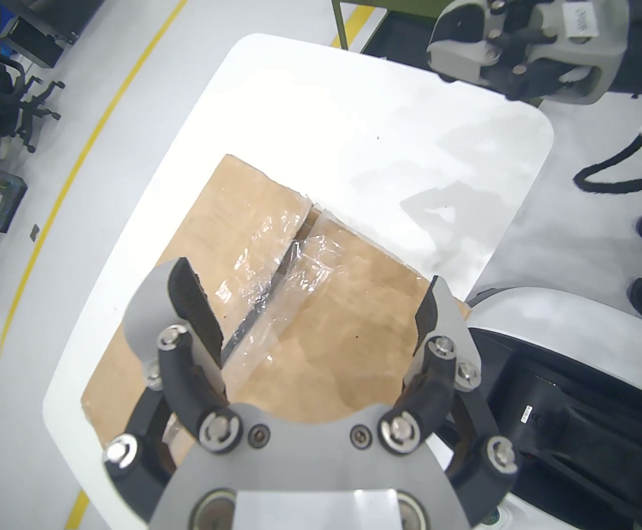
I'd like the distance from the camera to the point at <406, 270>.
16.0 cm
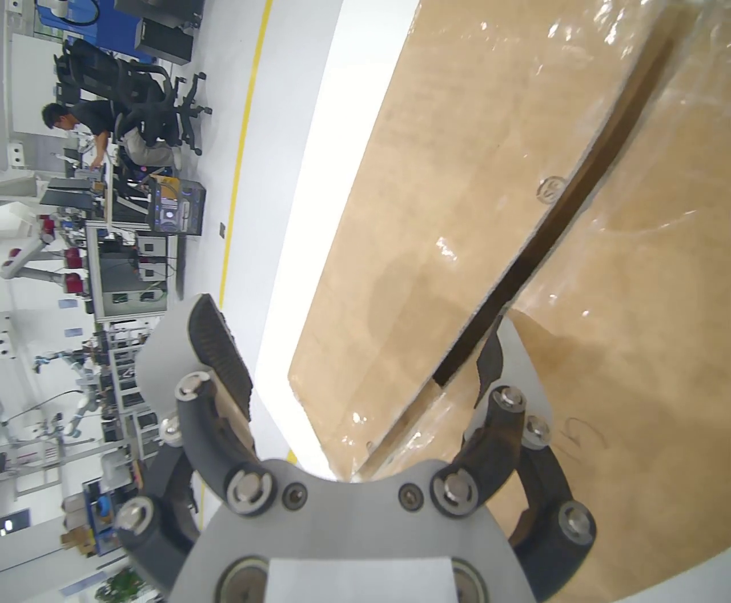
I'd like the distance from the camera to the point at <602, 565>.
9.8 cm
